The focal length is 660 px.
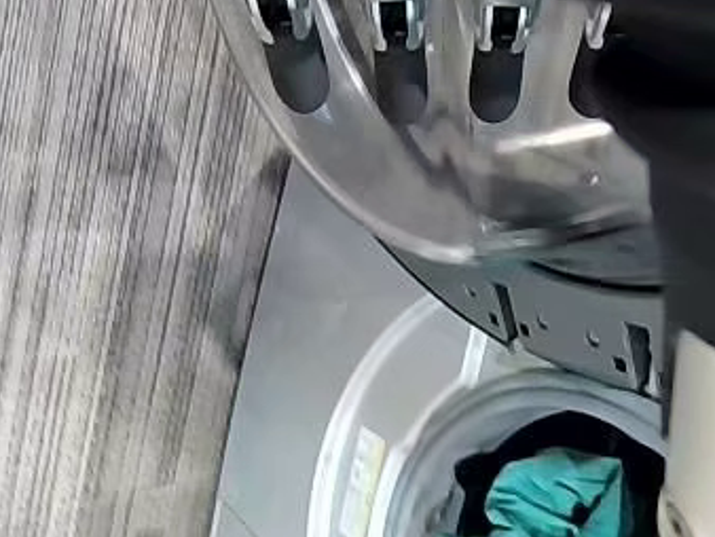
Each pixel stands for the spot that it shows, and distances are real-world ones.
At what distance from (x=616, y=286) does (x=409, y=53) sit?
19.1cm

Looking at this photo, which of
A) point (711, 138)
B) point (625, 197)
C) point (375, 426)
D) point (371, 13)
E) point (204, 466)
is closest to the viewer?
point (711, 138)

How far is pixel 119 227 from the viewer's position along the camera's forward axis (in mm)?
623

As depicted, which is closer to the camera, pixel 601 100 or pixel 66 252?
pixel 601 100

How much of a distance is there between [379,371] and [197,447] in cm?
27.9

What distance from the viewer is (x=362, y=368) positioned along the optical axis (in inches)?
21.37

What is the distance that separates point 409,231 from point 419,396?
25.6 cm

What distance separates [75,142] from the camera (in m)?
0.586

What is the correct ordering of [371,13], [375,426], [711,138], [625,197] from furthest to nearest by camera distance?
[375,426]
[625,197]
[371,13]
[711,138]

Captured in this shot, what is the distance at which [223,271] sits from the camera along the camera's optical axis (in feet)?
2.250

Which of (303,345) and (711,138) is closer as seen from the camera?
(711,138)

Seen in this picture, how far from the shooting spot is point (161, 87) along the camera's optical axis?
0.611 metres

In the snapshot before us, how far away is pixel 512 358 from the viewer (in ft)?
1.456

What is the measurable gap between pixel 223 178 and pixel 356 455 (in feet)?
0.962

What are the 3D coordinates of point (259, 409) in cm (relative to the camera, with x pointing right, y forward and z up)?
(-8.8, 65.1, -13.2)

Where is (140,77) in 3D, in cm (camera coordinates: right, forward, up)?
(-17.8, 60.0, 16.3)

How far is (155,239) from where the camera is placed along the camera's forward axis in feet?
2.111

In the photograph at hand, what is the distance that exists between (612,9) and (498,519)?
1.538 feet

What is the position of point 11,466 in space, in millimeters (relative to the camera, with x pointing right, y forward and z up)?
(-285, 627, -167)

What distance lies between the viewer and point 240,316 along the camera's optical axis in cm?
71.0

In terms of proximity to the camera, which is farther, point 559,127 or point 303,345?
point 303,345

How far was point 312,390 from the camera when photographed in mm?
589

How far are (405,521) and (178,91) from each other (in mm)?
415
